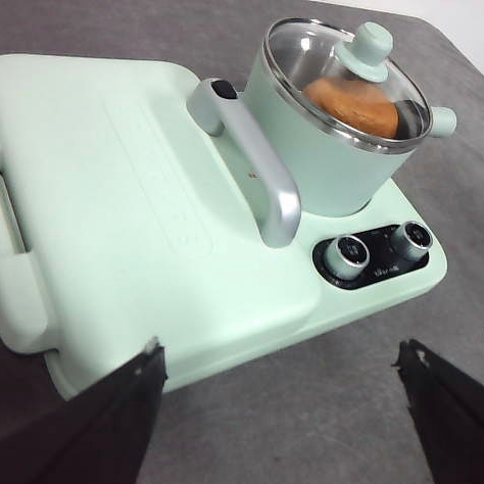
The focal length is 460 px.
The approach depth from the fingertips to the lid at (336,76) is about 0.317 metres.
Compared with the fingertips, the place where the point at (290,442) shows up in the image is lower.
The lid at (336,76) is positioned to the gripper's right.
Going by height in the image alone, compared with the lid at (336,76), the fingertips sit lower.
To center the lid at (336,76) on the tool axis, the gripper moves 0.043 metres right and 0.068 metres up.
